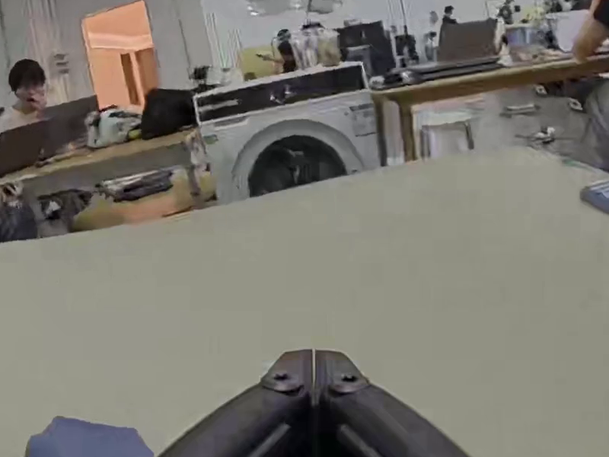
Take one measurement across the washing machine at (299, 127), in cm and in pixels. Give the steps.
Real size ≈ 58.4 cm
Edge pixels: (205, 149), (373, 110)
Size in pixels = √((373 − 205)² + (149 − 110)²) = 172 px
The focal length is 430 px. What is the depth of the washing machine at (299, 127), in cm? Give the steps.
Distance from the camera = focal length × real size / size in pixels = 430 × 58.4 / 172 = 146.0 cm
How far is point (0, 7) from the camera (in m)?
4.969
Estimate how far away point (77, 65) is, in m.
5.871
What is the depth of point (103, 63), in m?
6.052
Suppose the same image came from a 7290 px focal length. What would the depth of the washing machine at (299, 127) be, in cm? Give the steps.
Distance from the camera = focal length × real size / size in pixels = 7290 × 58.4 / 172 = 2475.2 cm
